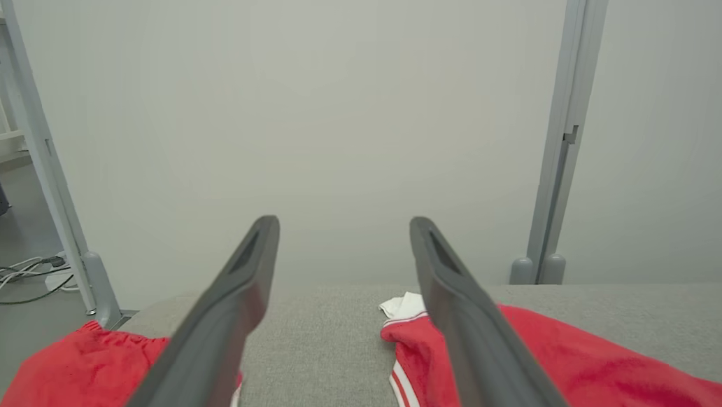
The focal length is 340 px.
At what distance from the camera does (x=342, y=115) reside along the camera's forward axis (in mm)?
619

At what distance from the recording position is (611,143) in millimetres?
617

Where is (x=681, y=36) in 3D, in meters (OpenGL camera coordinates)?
(0.521, 0.271, -0.543)

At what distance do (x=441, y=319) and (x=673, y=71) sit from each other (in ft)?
2.432

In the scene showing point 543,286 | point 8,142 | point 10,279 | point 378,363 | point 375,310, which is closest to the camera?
point 378,363

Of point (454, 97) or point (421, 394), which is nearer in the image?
point (421, 394)

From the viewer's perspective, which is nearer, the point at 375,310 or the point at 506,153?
the point at 375,310

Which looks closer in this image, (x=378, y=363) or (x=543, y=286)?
(x=378, y=363)

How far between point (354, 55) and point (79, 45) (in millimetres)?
507

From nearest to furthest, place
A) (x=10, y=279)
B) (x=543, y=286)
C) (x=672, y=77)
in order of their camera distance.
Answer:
(x=543, y=286), (x=672, y=77), (x=10, y=279)

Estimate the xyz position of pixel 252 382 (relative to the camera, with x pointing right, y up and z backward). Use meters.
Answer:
(-0.093, -0.153, -0.291)

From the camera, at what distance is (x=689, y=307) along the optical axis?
0.361 metres

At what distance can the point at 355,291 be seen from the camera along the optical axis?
16.92 inches

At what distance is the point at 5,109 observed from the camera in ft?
8.243

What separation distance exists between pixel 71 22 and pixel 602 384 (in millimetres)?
899

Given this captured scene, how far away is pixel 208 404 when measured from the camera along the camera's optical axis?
2.27 inches

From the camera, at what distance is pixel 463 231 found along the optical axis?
2.249 ft

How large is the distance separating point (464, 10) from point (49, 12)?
2.395 ft

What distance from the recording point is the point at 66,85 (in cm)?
63.0

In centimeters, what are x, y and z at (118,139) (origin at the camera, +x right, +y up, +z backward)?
(-48.2, 12.8, -66.5)

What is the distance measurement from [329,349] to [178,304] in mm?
232

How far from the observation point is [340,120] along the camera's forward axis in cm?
62.2

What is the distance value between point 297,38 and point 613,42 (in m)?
0.522
